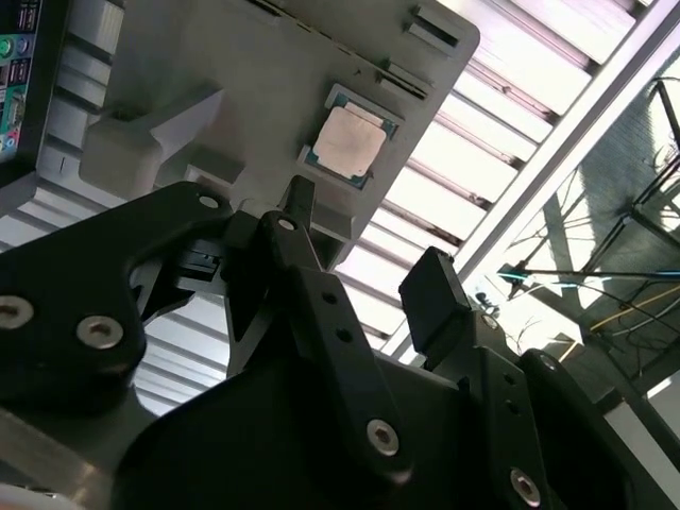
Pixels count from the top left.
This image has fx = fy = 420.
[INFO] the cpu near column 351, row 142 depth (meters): 0.299
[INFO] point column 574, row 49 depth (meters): 0.287
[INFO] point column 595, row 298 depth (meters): 1.357
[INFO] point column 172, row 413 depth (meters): 0.062
